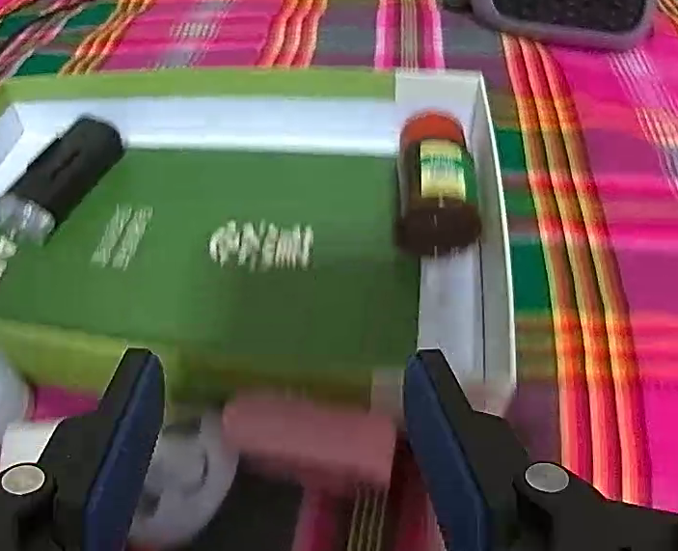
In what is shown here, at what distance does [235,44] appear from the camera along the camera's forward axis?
0.330 meters

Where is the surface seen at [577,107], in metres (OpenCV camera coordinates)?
(0.122, -0.082, 0.276)

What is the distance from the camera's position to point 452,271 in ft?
0.693

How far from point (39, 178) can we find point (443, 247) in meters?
0.167

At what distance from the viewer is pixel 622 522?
0.248 ft

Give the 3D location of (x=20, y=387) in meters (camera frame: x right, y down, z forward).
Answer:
(-0.102, 0.039, 0.172)

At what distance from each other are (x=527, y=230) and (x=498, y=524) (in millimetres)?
166

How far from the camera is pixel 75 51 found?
0.339m

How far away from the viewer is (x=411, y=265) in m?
0.214

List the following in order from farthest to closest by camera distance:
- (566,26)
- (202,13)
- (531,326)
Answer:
(202,13) > (566,26) > (531,326)

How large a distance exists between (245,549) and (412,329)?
3.50 inches

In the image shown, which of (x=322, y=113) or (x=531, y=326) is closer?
(x=531, y=326)

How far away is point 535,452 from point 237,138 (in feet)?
0.609

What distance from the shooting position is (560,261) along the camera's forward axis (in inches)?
8.43

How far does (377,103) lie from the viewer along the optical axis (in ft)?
0.817

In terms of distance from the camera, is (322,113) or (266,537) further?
(322,113)

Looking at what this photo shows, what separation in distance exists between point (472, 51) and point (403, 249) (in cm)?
15.9

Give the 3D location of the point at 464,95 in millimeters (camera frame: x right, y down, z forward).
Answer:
(54, -75, 240)

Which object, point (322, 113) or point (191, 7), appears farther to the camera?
point (191, 7)

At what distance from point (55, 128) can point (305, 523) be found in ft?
0.766

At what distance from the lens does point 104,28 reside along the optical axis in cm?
35.9

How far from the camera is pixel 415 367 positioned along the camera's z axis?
0.372 ft

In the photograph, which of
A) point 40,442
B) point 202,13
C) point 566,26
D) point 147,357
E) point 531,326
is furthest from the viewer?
point 202,13
